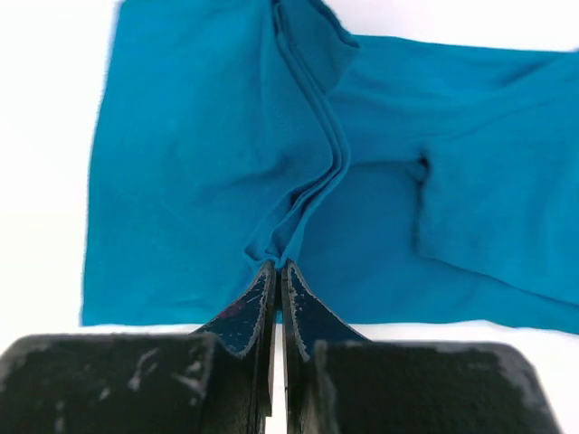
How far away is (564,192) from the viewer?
264 mm

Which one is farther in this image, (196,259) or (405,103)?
(405,103)

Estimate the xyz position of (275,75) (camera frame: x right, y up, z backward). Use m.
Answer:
(-0.006, 0.060, -0.147)

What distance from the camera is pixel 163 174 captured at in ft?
0.708

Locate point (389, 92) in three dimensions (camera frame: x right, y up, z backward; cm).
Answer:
(7.2, 9.2, -25.6)

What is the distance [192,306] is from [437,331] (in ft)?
0.539

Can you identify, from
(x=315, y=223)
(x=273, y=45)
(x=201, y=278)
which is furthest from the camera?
(x=315, y=223)

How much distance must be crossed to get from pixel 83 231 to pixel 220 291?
0.094 m

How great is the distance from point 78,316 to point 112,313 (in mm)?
21

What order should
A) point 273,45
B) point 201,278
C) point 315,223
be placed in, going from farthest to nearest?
point 315,223, point 201,278, point 273,45

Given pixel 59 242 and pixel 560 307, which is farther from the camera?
pixel 560 307

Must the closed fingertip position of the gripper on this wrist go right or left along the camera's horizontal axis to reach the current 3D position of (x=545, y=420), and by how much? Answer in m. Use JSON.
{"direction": "right", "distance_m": 0.026}

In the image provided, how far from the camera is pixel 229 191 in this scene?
20.2 cm

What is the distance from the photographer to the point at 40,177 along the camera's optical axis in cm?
21.8

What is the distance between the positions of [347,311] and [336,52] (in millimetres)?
159

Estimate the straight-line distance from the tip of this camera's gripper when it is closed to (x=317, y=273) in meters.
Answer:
0.089

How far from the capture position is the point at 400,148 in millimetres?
249

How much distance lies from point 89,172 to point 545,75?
13.35 inches

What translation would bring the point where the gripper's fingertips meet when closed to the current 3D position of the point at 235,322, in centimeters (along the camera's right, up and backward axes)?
(-0.9, -0.4, 6.5)

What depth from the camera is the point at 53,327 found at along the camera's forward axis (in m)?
0.209

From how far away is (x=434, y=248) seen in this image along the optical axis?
244 mm

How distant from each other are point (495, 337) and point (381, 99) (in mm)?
186

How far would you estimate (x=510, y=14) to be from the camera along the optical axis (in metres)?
0.281

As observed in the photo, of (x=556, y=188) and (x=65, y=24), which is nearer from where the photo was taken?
(x=65, y=24)

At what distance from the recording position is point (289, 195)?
17.5 cm

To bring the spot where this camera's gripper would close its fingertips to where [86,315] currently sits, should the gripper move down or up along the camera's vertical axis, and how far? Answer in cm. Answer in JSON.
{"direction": "down", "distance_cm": 3.7}

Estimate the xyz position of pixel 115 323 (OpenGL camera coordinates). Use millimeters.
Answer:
(-105, -62, -211)
